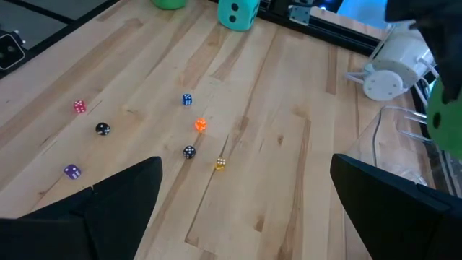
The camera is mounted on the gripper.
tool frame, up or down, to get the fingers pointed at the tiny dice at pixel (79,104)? down
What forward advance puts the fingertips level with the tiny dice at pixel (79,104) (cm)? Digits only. 24.2
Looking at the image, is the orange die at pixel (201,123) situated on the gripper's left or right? left
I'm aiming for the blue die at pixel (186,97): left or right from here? left
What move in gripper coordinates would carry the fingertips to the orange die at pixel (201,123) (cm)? left: 5.6, down: 6.7, forward: 25.4
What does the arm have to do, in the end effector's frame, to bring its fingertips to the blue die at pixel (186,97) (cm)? left: 8.3, down: 3.5, forward: 29.3
